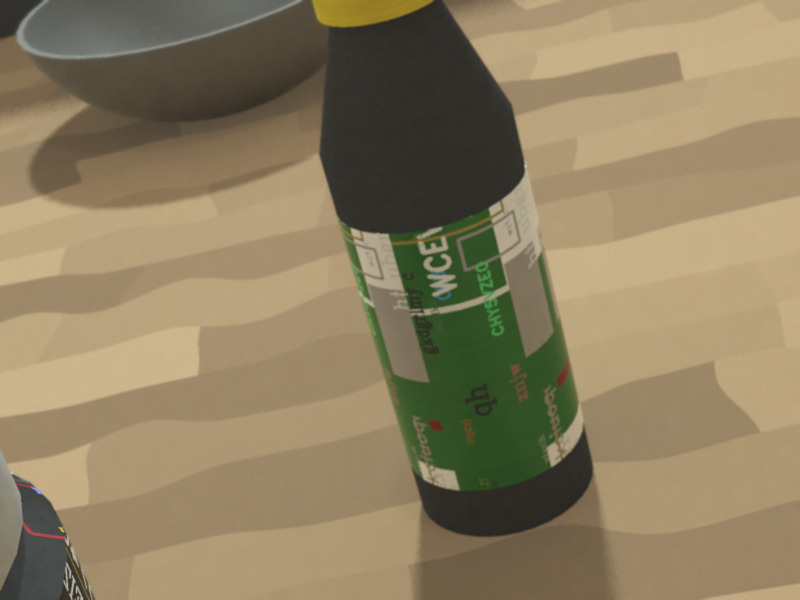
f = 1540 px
Query: the bowl near (180, 68) vs point (135, 455), which is further away
Reply in plain English.
Result: Farther: the bowl near (180, 68)
Query: Depth comparison between point (325, 54) and point (354, 333): which is farther? Reply in plain English.
Result: The more distant is point (325, 54).
Query: Depth to point (447, 238), please. [metres] A rough figure will do. Reply in plain English.
Result: The depth is 0.35 metres.
Query: 0.3 metres — is point (50, 73) closer than that to the camera? True or false?
Result: False
Query: How far from the camera would you say point (125, 286) is? [metres] A rough figure will do. Reply in plain English.
Result: That's 0.57 metres.
